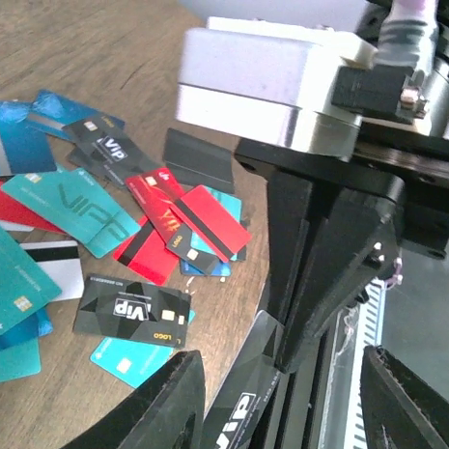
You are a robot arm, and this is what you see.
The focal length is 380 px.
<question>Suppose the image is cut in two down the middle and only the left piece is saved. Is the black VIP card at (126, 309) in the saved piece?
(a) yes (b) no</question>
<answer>a</answer>
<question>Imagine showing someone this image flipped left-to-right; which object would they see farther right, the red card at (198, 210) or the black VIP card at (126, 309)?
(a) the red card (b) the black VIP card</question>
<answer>b</answer>
